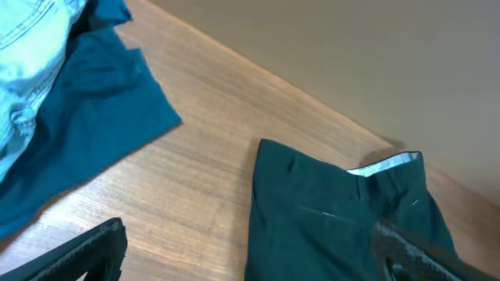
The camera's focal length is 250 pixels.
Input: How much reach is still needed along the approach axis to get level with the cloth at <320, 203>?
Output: About 0.274 metres along the axis.
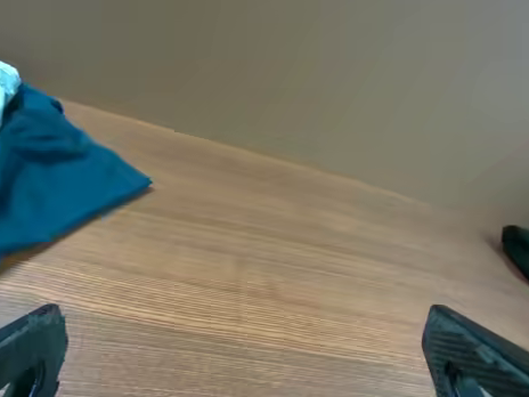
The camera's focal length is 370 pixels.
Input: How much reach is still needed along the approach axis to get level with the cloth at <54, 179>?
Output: About 0.272 metres along the axis.
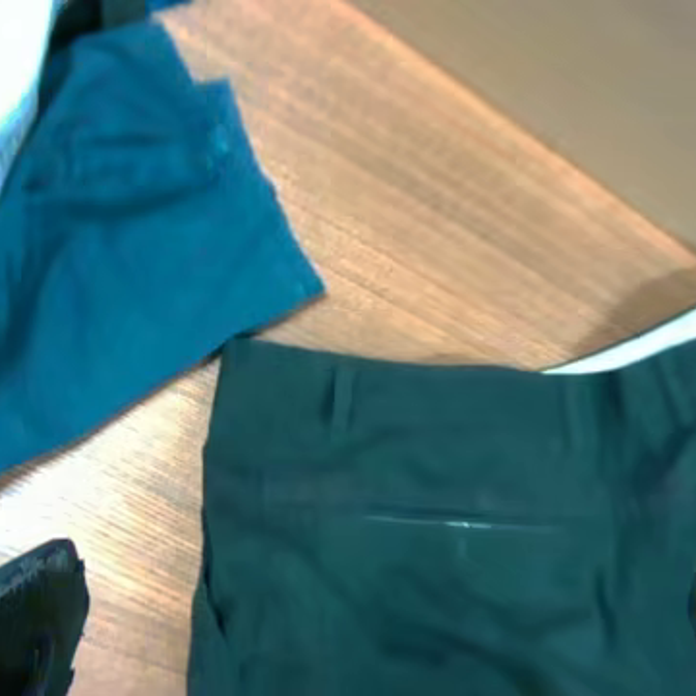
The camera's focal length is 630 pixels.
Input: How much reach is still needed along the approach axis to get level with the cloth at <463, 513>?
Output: About 0.211 metres along the axis.
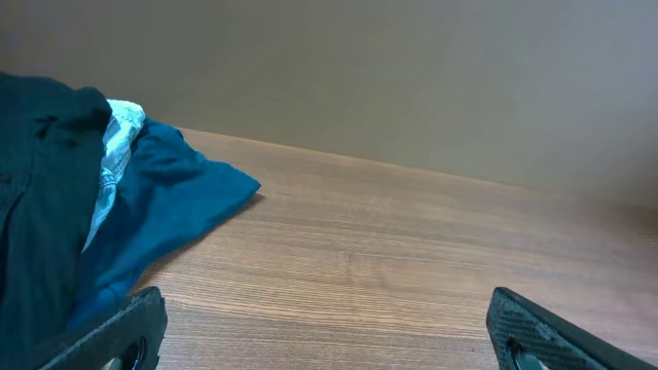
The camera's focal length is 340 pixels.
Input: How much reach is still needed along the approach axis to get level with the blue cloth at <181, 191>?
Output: About 0.283 metres along the axis.
